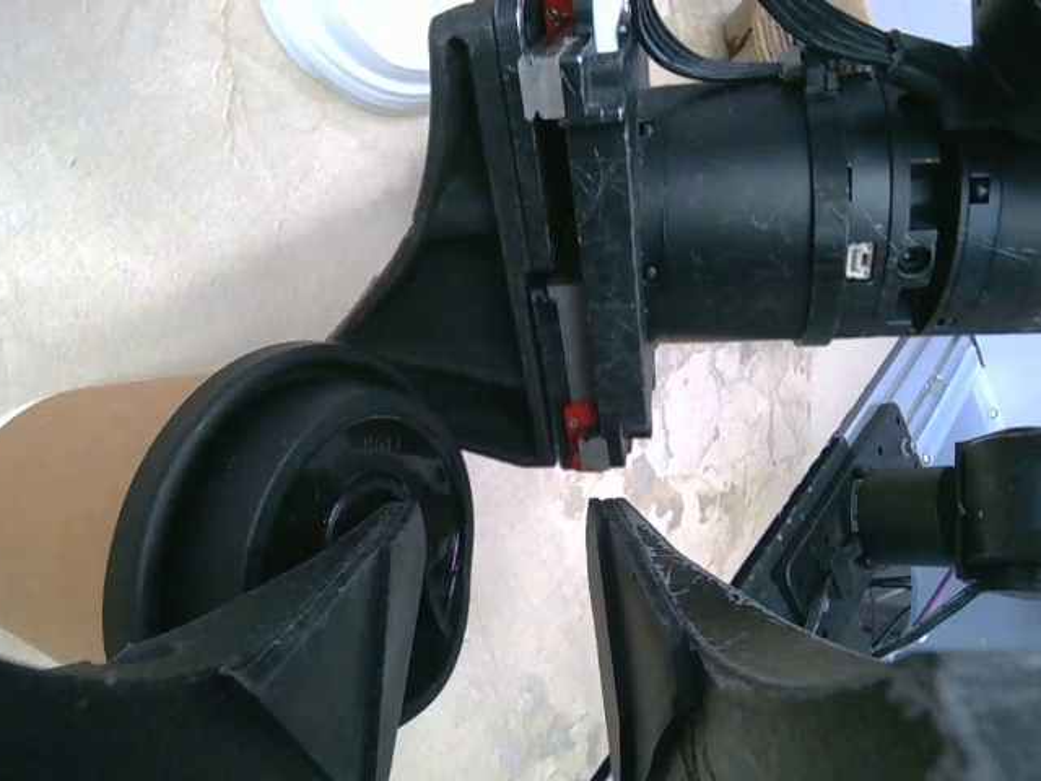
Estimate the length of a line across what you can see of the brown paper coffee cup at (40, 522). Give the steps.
True span ≈ 5.8 cm
Opposite edges: (3, 626), (91, 387)
Span in the image = √((91 - 3)² + (626 - 387)²) = 255 px
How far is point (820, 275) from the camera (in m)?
0.135
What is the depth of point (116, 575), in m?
0.114
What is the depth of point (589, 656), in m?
0.319
